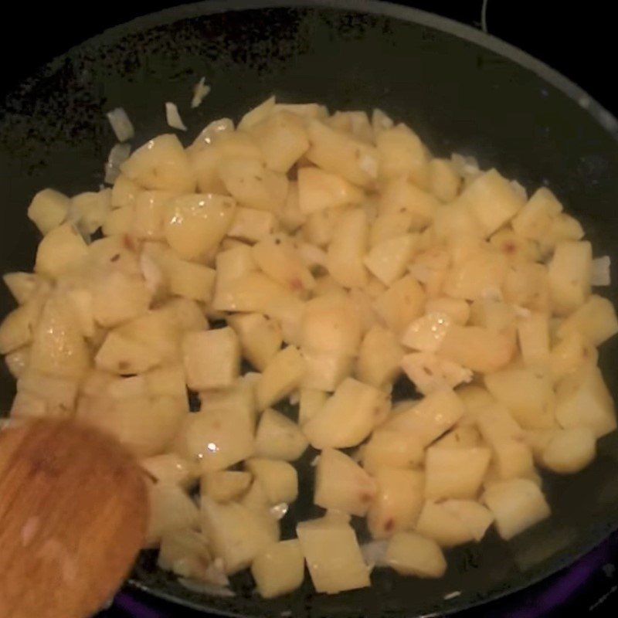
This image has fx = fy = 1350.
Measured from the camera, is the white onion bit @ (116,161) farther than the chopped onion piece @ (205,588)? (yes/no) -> Yes.
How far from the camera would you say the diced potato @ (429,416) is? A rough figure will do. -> 45 cm.
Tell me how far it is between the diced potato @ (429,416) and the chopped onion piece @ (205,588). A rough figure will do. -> 10 cm.
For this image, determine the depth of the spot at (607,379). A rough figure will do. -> 48 cm.
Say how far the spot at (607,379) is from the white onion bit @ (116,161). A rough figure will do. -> 20 cm.
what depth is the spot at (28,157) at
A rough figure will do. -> 49 cm.
